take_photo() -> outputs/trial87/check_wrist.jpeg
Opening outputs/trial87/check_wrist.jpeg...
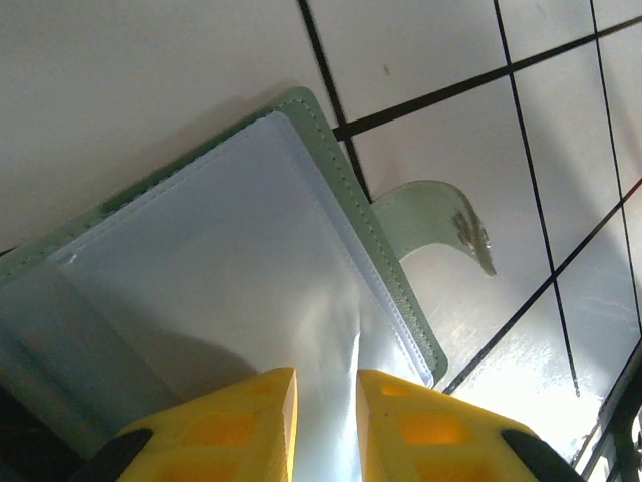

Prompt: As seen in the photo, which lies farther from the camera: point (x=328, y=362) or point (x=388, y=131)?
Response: point (x=388, y=131)

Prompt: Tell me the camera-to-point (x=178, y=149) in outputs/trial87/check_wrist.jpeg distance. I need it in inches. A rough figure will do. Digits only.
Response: 3

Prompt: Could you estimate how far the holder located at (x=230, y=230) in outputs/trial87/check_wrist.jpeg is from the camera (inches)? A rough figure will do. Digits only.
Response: 3

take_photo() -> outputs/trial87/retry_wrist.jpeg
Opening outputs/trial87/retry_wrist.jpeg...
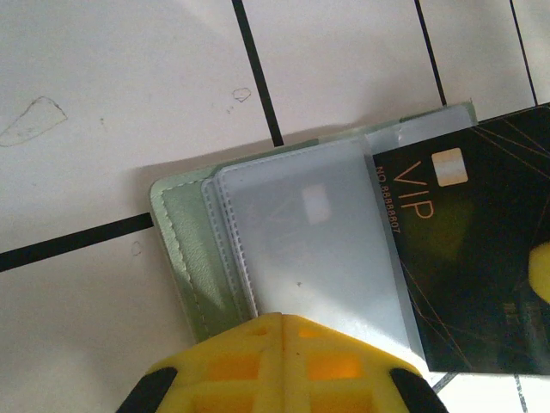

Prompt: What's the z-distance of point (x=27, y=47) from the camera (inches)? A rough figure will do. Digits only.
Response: 3

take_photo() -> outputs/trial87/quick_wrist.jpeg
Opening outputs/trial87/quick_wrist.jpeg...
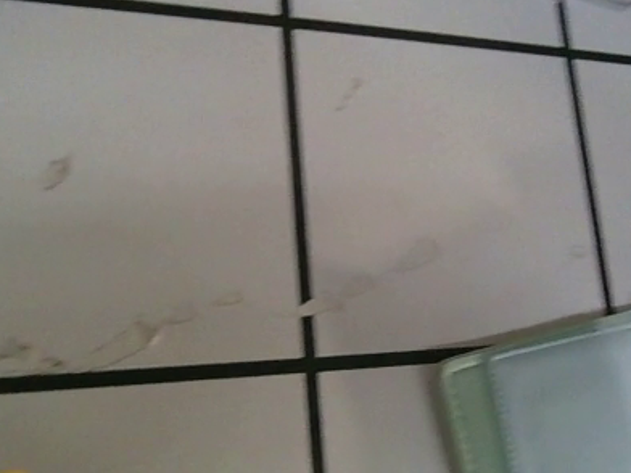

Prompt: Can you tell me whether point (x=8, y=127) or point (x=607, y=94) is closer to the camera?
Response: point (x=8, y=127)

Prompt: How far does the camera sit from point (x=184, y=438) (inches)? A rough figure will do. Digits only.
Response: 6

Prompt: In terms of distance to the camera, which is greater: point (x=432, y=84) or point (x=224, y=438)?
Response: point (x=432, y=84)

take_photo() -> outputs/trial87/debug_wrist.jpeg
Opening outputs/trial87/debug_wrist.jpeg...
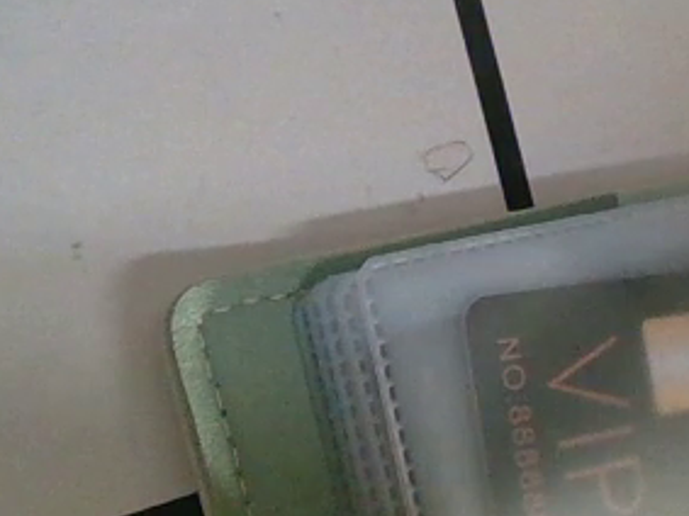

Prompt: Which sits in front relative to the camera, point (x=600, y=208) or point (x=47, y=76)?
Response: point (x=47, y=76)

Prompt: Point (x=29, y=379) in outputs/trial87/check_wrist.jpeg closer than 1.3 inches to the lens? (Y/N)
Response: N

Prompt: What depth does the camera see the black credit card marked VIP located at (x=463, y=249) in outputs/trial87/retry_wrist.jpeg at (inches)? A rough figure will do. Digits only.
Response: 4

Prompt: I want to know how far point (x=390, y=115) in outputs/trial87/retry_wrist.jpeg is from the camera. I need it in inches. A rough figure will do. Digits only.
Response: 6

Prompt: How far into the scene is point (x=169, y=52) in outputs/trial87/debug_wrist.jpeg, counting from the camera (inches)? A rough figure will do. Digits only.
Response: 4

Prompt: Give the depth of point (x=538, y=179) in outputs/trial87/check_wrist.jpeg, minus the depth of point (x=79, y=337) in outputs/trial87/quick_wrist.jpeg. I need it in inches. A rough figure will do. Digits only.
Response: 1

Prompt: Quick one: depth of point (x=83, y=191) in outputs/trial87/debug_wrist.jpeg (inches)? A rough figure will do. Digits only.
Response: 4

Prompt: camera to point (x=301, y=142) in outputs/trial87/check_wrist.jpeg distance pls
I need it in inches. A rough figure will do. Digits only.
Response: 4

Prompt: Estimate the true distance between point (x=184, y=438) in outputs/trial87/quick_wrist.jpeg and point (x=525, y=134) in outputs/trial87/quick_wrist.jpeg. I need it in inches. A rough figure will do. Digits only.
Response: 5

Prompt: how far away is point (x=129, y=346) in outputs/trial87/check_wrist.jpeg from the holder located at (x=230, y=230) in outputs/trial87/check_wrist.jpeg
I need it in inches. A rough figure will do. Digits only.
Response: 1

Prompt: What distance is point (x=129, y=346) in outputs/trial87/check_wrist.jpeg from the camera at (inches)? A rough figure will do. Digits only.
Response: 3

